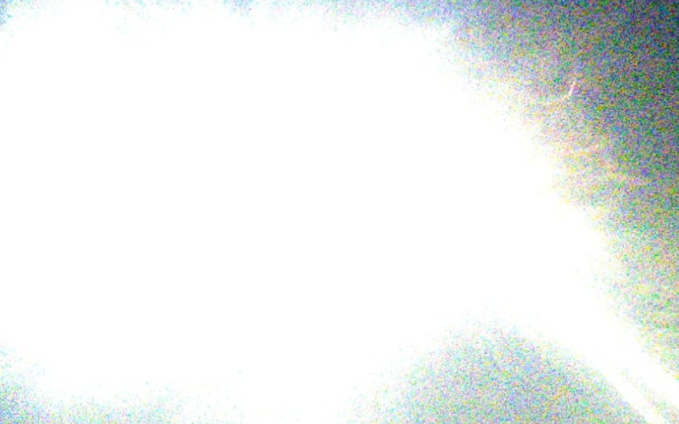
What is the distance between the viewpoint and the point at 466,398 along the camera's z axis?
20986 millimetres

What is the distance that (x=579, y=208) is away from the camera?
53.9 metres

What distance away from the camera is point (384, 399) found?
815 inches

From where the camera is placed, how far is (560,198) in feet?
177

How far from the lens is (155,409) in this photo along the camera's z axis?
19260mm
